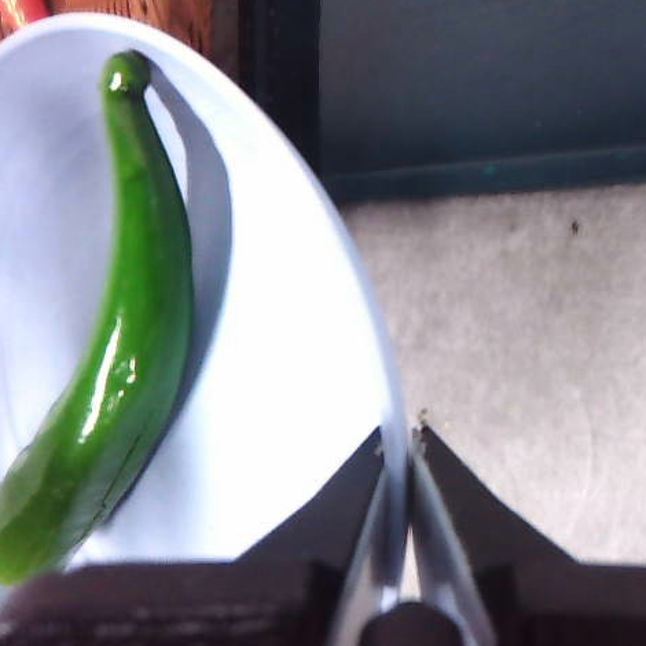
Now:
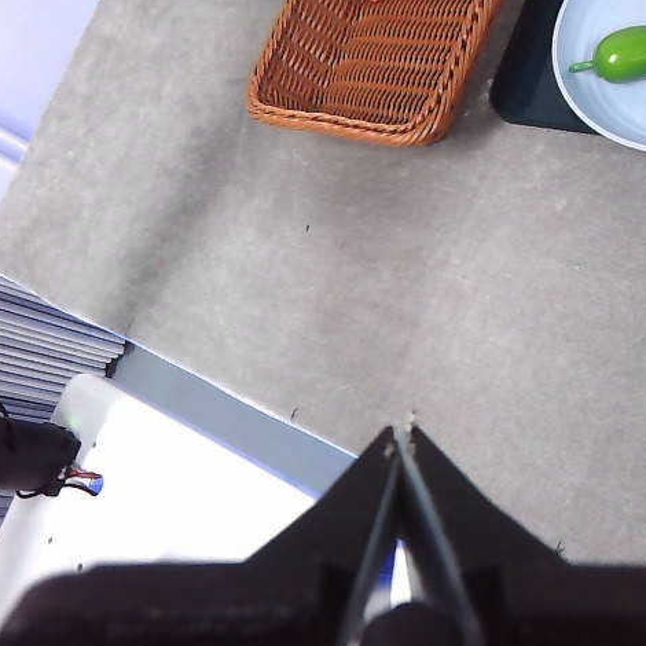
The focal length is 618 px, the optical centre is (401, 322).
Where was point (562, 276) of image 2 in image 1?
hidden
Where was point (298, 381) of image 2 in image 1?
hidden
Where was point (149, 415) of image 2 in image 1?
out of view
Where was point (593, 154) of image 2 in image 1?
[411, 235]
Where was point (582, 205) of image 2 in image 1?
[422, 323]
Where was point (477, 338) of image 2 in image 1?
hidden
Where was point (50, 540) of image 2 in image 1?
out of view
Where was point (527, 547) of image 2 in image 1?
on the gripper
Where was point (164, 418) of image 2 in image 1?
out of view
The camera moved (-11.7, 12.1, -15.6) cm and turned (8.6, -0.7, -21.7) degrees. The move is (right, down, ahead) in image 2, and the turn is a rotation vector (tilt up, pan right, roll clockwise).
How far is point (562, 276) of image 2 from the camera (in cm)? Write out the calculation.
In image 1: hidden, so can't triangulate
Depth by eye: about 40.8 cm
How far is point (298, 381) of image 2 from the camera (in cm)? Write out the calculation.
In image 1: hidden, so can't triangulate
Depth by eye: about 48.6 cm
